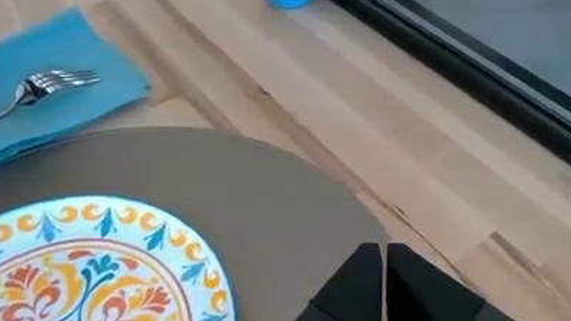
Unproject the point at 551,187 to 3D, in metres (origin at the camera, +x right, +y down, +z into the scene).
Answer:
(0.205, 0.020, 0.335)

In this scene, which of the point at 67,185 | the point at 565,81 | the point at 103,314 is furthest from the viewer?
the point at 565,81

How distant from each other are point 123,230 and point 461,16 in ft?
6.755

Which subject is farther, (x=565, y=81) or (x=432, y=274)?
(x=565, y=81)

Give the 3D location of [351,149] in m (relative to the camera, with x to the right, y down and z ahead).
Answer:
(0.054, -0.008, 0.369)

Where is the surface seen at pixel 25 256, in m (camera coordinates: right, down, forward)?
(-0.160, 0.060, 0.305)

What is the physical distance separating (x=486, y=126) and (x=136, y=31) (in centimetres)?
34.9

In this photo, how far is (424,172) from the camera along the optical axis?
0.350m

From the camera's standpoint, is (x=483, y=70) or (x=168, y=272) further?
(x=483, y=70)

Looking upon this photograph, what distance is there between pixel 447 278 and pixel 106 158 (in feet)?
1.104

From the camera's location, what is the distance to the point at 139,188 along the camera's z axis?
35.1cm

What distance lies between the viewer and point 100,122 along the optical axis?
40.1 cm

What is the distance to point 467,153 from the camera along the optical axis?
1.184 ft

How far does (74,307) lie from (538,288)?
28.7 centimetres

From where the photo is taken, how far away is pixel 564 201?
0.325m

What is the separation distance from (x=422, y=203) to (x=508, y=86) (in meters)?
0.141

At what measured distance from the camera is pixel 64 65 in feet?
1.486

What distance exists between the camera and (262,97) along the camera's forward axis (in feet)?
1.361

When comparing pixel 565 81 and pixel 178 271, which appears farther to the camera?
pixel 565 81

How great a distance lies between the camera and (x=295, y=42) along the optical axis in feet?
1.541

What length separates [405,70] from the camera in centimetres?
43.3

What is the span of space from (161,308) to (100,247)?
0.061 m

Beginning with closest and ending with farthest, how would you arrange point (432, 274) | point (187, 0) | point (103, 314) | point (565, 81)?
point (432, 274)
point (103, 314)
point (187, 0)
point (565, 81)
